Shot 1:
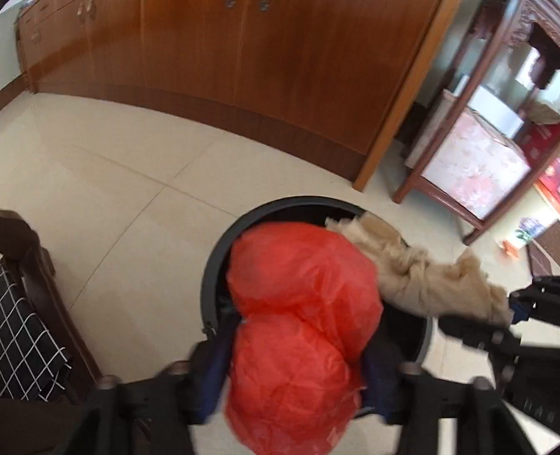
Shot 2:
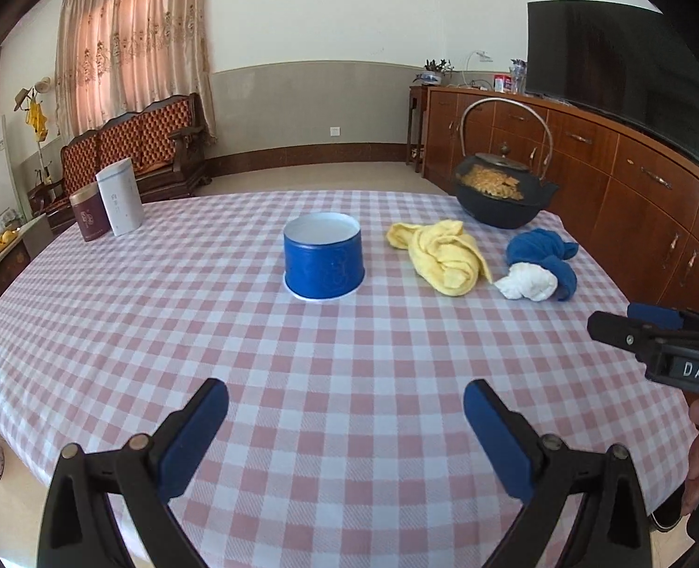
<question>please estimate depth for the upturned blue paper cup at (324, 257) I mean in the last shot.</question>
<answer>9.2 in</answer>
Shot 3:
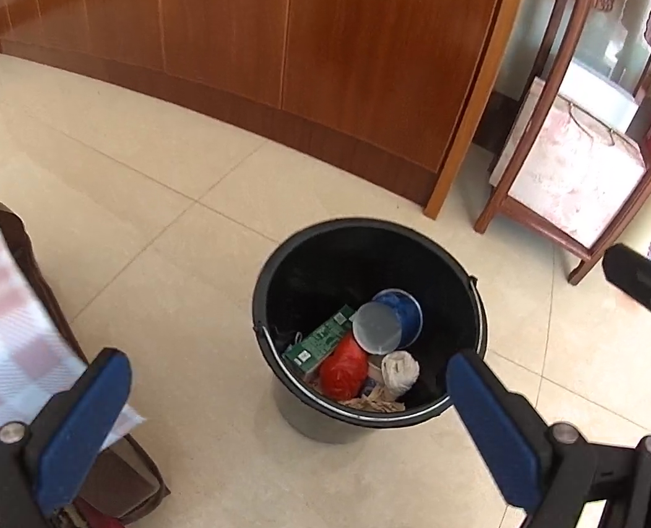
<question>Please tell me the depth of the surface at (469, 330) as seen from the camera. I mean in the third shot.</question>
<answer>15.2 in</answer>
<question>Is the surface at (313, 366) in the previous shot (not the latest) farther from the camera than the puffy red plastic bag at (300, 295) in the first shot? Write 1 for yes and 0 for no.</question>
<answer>1</answer>
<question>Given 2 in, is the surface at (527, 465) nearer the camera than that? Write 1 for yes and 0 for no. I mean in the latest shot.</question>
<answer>0</answer>
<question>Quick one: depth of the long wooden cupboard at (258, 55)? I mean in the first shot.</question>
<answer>20.3 in</answer>
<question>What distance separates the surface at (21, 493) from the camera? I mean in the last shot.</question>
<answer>1.7 in</answer>
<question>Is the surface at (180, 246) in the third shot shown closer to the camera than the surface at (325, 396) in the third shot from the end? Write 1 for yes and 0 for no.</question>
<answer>0</answer>
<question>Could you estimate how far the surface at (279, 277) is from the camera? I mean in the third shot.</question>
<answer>15.7 in</answer>
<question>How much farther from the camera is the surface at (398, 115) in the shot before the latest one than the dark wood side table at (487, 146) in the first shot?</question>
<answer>71.9 in</answer>
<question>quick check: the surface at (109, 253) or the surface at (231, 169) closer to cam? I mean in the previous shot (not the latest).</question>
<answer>the surface at (109, 253)</answer>
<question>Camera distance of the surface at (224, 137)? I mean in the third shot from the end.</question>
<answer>29.0 in</answer>
